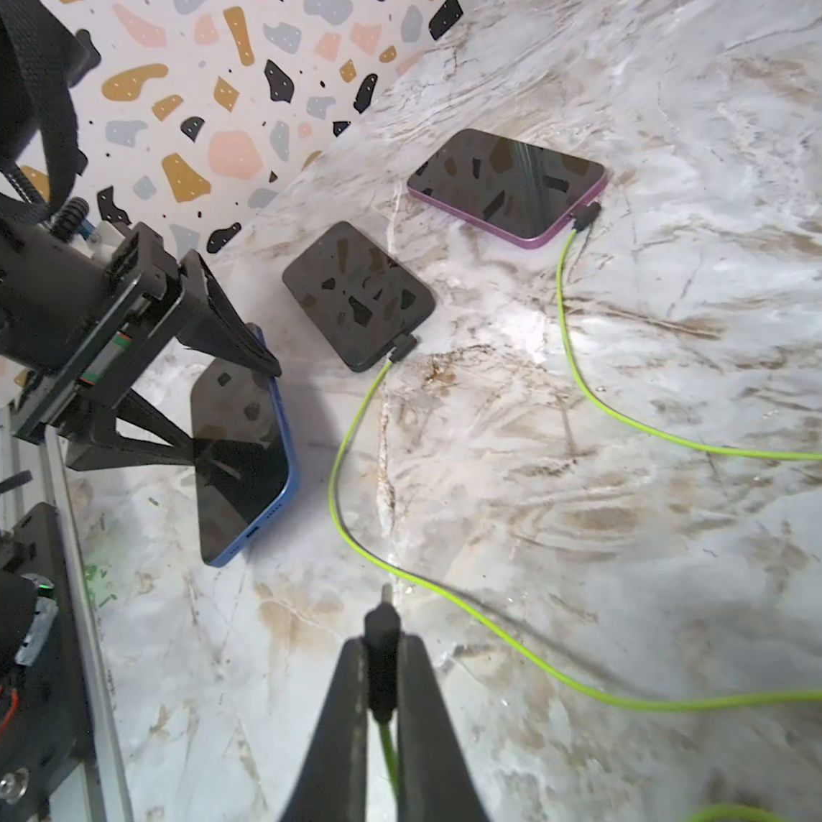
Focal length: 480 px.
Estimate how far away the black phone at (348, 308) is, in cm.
32.9
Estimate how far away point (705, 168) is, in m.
0.277
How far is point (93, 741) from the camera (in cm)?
25.1
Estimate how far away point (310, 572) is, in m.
0.247
